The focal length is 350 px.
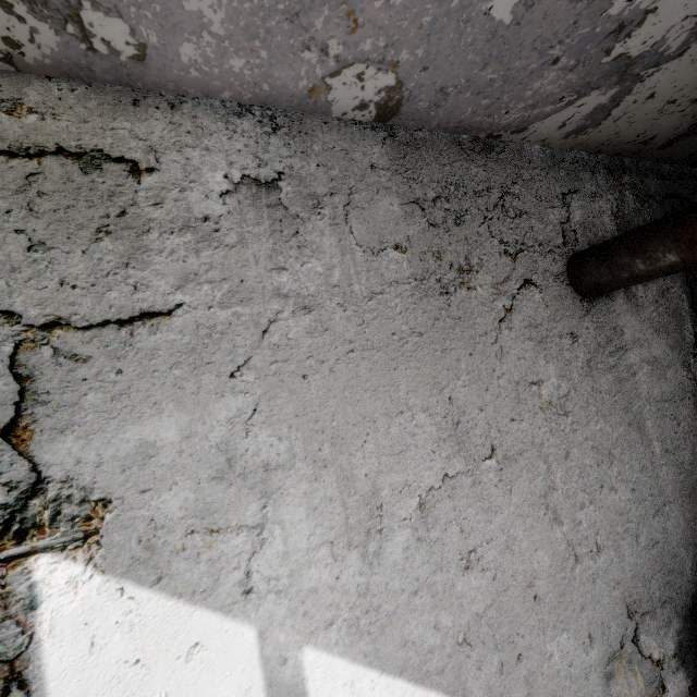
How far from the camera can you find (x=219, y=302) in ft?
8.59

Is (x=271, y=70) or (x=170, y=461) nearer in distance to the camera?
(x=170, y=461)

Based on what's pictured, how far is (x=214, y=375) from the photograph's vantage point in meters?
2.52

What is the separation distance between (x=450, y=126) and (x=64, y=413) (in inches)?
169

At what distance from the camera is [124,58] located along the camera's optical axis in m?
2.39

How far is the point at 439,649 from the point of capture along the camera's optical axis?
2861 millimetres

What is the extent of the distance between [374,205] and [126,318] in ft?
7.53

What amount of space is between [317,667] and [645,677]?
380 centimetres

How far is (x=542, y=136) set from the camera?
427 cm

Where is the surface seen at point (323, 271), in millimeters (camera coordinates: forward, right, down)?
(2992, -210, -659)

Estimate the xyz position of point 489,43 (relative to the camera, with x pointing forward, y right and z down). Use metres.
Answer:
(2.83, 1.15, -2.48)

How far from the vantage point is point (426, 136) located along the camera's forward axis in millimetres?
3707

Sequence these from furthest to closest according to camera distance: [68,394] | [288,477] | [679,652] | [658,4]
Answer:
[679,652] → [658,4] → [288,477] → [68,394]

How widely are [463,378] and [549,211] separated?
258 centimetres

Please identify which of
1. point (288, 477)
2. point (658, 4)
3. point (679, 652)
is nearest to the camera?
point (288, 477)

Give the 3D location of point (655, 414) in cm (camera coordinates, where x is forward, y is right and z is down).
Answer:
(451, 397, 85)

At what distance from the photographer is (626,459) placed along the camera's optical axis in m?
4.15

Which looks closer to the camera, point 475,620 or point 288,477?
point 288,477

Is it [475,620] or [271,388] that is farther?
[475,620]

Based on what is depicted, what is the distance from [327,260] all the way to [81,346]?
6.16 ft

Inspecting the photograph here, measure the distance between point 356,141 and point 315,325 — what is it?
74.3 inches

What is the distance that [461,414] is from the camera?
332cm

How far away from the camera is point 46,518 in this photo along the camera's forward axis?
80.4 inches
